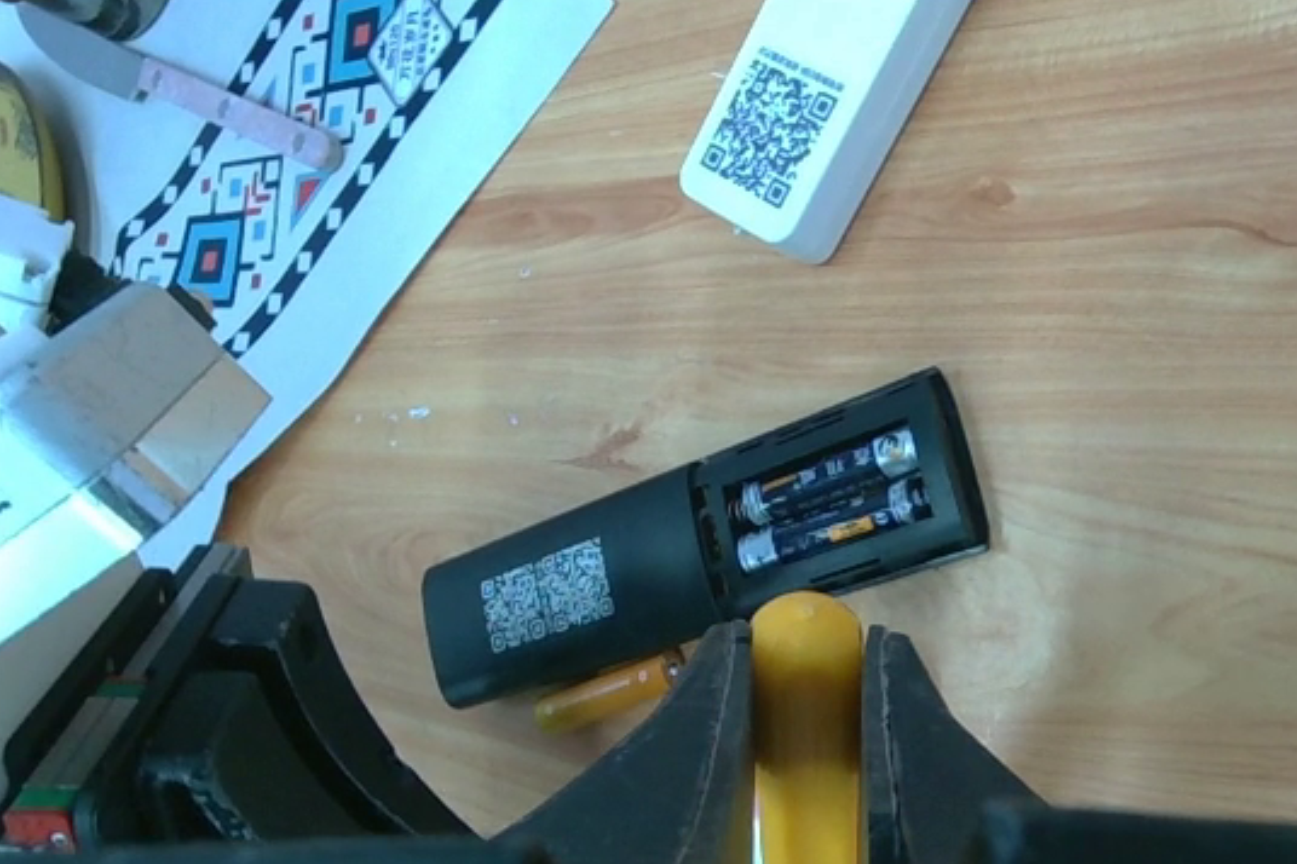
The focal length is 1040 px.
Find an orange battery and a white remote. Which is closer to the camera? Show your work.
Orange battery: at (623, 688), depth ≈ 24.7 cm
White remote: at (852, 30), depth ≈ 21.1 cm
Compare the depths: 21.1 < 24.7
Closer: white remote
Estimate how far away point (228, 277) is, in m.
0.347
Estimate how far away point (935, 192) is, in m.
0.223
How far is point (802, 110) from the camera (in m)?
0.216
